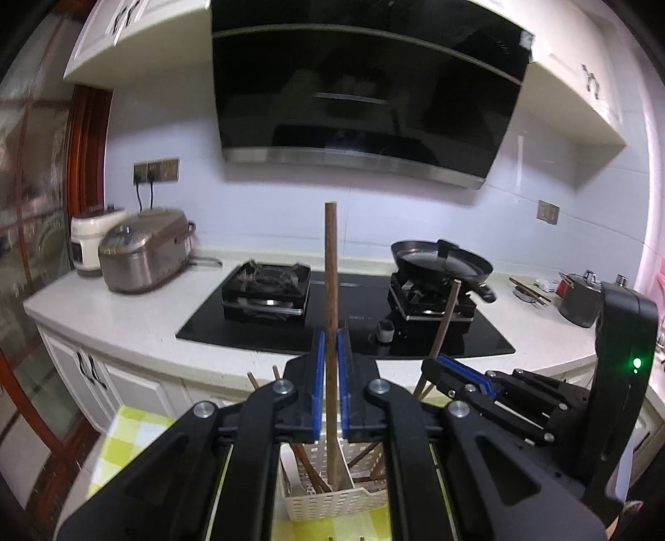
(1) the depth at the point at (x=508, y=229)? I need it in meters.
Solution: Estimated at 0.918 meters.
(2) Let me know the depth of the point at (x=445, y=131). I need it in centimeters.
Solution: I'd say 63.5 centimeters.
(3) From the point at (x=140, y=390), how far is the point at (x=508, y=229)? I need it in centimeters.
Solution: Close to 143.5 centimeters.
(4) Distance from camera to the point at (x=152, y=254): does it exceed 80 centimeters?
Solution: nope
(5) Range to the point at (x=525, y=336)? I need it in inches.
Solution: Around 22.1 inches.
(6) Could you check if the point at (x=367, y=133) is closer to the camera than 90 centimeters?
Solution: yep
